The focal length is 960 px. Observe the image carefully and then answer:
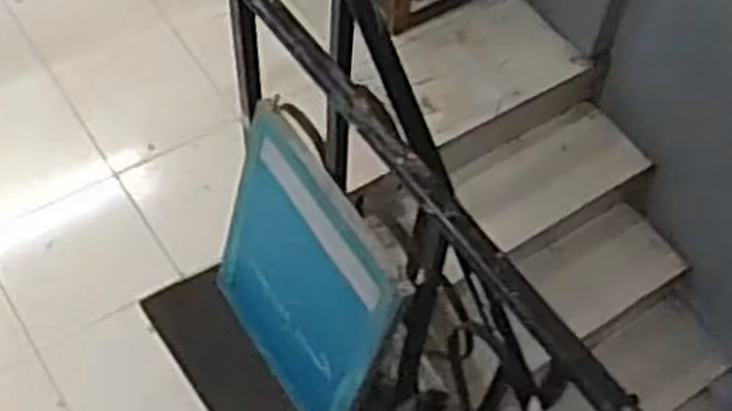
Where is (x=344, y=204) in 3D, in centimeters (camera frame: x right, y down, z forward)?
(-3.5, -0.2, 160.0)

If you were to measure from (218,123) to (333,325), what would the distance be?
849 millimetres

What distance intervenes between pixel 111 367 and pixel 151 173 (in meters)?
0.51

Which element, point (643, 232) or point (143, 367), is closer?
point (143, 367)

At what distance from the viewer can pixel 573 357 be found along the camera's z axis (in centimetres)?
119.2

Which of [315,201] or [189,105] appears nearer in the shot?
[315,201]

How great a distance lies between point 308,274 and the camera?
1.76 metres

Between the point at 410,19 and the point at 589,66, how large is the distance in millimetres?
492

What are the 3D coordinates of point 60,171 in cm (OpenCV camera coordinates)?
(-73.4, -8.3, 239.7)

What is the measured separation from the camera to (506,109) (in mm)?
2531

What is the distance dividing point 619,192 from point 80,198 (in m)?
1.37

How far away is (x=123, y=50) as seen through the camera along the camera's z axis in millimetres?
2617

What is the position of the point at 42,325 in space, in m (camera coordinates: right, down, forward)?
(-0.674, 0.251, 2.079)

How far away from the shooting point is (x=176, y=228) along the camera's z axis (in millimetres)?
2159

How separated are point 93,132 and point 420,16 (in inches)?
34.93

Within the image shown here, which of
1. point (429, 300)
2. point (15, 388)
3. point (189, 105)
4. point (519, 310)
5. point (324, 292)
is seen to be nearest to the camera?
point (519, 310)

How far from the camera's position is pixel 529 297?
123.1 cm

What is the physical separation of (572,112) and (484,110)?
9.74 inches

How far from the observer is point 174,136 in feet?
7.96

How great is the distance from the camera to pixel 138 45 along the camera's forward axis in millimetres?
2627

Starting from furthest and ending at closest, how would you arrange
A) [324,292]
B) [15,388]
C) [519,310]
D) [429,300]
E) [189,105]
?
[189,105]
[15,388]
[324,292]
[429,300]
[519,310]

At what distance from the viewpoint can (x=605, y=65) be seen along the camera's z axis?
99.90 inches

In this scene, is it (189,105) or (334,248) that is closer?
(334,248)
